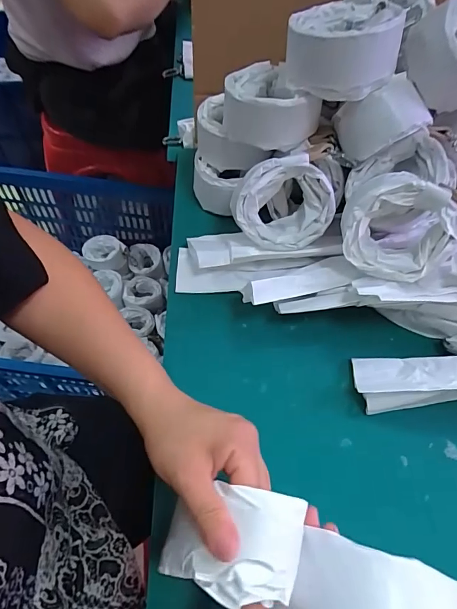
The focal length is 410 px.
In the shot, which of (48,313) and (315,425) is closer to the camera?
(48,313)

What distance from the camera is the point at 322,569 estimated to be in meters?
0.258

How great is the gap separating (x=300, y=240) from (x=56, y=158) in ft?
2.771

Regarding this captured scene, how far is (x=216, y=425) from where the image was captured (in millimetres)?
275

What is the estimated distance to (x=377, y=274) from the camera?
1.282 feet

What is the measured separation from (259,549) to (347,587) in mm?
64

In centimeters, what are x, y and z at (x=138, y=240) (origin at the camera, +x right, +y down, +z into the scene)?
(-26.1, -18.5, 116.4)

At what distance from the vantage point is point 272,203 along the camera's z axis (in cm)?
45.8

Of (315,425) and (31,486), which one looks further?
(315,425)

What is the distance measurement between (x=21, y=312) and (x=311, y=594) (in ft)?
0.950

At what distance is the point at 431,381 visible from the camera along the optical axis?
15.00 inches

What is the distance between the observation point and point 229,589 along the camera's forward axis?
0.759 ft

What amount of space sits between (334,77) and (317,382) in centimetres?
30.0

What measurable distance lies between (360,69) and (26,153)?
4.087 ft

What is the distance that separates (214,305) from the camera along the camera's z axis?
442 mm

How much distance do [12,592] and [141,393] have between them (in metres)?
0.134

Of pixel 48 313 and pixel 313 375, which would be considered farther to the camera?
pixel 313 375

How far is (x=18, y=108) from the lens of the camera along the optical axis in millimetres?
1180

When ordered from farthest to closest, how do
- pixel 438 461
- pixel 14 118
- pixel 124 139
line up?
pixel 14 118 → pixel 124 139 → pixel 438 461

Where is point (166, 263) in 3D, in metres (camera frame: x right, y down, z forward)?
(-0.166, -0.108, 1.076)

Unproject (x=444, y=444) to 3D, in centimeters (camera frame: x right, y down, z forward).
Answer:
(20.5, 13.2, 38.7)

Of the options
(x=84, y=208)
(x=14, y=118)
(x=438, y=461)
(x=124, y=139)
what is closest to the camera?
(x=438, y=461)

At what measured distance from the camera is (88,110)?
34.10 inches
